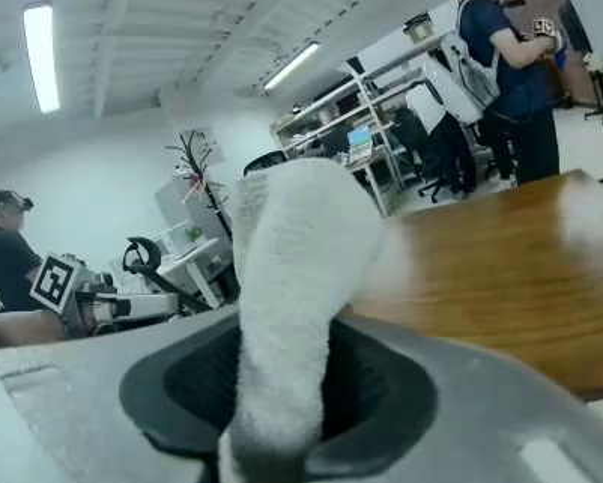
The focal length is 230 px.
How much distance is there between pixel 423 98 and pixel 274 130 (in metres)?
2.657

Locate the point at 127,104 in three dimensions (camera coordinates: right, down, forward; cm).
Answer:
(-239.2, -177.2, 220.6)

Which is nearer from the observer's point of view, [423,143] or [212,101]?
[423,143]

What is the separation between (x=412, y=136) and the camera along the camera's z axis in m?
2.178

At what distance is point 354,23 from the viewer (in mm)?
2529

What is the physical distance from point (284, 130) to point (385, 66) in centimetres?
211.8

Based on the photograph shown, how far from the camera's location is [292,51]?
2.976 m

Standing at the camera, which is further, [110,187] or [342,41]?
[342,41]

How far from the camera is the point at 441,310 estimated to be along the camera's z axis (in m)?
0.365

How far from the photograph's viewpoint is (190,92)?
2755 mm

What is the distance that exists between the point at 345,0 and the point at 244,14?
61.04 inches

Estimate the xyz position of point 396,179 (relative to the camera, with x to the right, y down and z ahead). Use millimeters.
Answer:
(1493, -917, 3331)

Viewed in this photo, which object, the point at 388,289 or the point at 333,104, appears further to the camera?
the point at 333,104

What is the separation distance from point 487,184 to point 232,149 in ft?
11.247

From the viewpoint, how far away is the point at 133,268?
0.815m

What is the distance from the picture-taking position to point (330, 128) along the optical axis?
3.426m

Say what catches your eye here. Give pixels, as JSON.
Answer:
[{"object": "cloth", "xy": [290, 306]}]

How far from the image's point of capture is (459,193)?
7.170 feet
